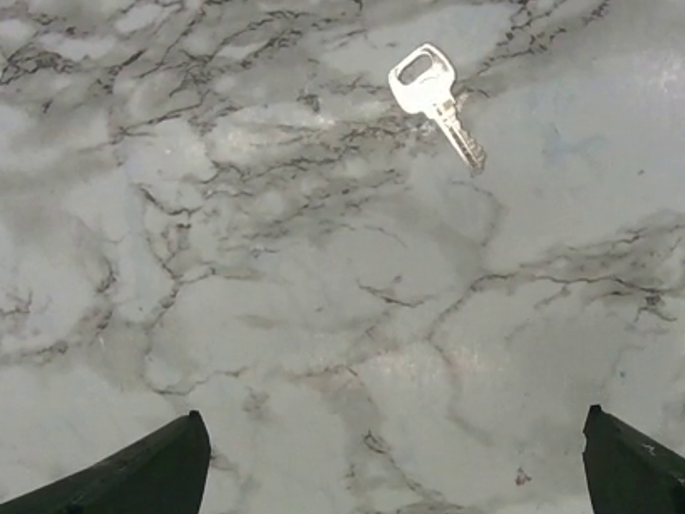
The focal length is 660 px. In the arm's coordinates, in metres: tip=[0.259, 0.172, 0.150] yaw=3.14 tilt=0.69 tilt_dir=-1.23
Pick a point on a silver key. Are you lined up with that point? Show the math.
Silver key: pixel (426, 94)
Going straight down, the gripper lands at: (492, 318)
Error right in the image ≈ -0.026 m
Error up in the image ≈ 0.090 m
Image right, in the arm's axes = (cos(yaw), sin(yaw)) = (cos(3.14), sin(3.14)) = (-1.000, 0.002)
Image up, in the arm's axes = (-sin(yaw), cos(yaw)) = (-0.002, -1.000)
Move = error right × image right + error up × image up = -0.026 × (-1.000, 0.002) + 0.090 × (-0.002, -1.000) = (0.026, -0.090) m
Goal = tip + move = (0.259, 0.172) + (0.026, -0.090) = (0.285, 0.082) m
Length of the move = √(0.026² + (-0.090)²) = 0.094 m
Lined up (within 0.02 m)? 0.094 ≥ 0.02, so no
